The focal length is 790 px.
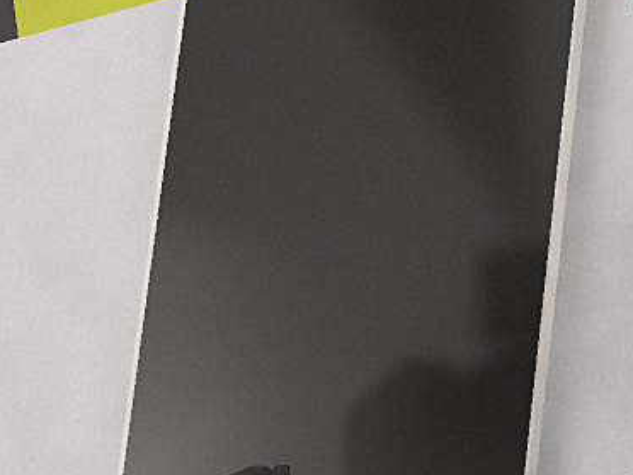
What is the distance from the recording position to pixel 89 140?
0.555ft

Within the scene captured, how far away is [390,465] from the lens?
13.7 cm

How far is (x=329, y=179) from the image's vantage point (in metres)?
0.14

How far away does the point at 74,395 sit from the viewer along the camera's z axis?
0.17m

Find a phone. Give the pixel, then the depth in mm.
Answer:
(370,208), 142 mm
